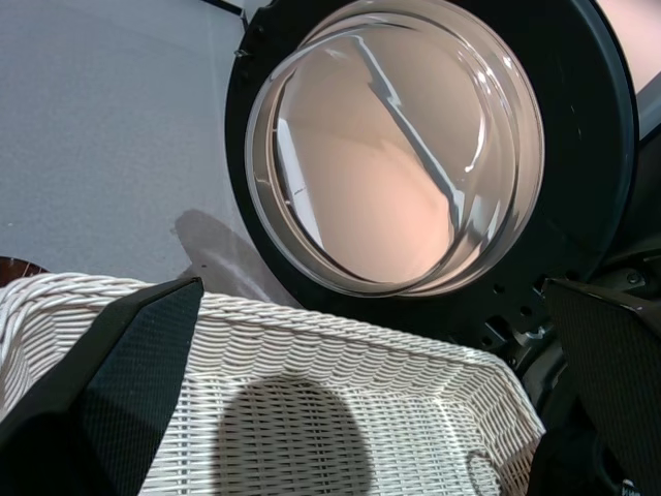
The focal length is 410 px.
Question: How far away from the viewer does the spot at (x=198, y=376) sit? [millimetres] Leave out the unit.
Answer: 252

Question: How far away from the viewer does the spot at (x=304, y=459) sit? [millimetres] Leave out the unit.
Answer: 271

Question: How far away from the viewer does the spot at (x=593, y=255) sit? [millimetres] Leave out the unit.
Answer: 328

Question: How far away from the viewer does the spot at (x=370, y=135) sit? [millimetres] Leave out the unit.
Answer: 373

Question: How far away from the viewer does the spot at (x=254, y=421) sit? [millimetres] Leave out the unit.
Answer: 263

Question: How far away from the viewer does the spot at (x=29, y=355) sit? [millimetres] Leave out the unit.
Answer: 181

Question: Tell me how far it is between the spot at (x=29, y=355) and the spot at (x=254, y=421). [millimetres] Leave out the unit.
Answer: 136

